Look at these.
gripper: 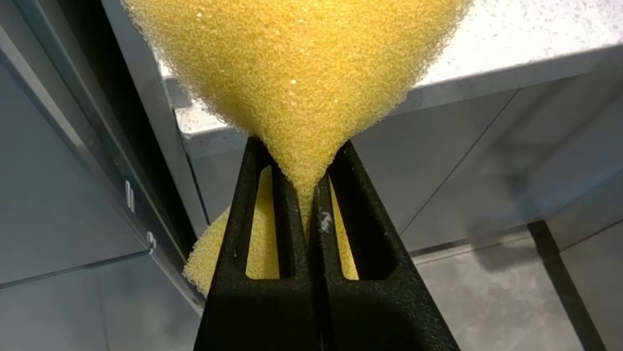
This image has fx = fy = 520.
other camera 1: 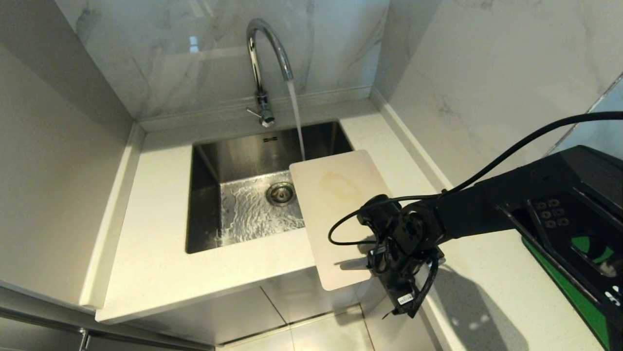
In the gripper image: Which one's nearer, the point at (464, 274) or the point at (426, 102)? point at (426, 102)
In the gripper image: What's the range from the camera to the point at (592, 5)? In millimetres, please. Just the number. 444
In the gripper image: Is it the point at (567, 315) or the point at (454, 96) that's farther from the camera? point at (567, 315)
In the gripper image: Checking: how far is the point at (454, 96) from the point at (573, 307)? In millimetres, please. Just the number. 779
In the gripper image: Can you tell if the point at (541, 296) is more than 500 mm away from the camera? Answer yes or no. Yes
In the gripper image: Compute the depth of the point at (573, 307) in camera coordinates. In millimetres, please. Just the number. 1041
